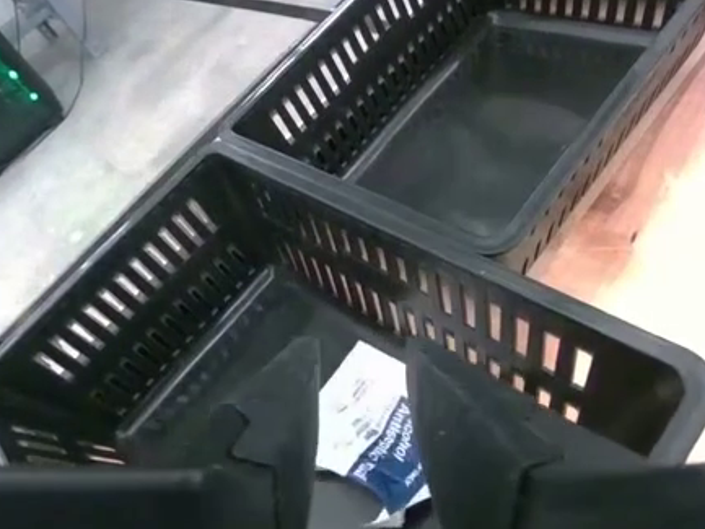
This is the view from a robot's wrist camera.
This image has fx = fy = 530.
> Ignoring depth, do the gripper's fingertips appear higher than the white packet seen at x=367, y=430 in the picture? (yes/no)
yes
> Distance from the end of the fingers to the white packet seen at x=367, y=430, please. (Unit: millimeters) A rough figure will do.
57mm
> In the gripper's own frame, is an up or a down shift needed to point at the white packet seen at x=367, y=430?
down
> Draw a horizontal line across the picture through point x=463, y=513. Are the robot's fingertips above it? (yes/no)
yes
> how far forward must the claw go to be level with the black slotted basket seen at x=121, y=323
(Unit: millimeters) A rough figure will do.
66mm
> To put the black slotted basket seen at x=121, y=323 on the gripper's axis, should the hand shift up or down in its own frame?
down
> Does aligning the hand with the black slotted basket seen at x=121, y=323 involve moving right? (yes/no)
no
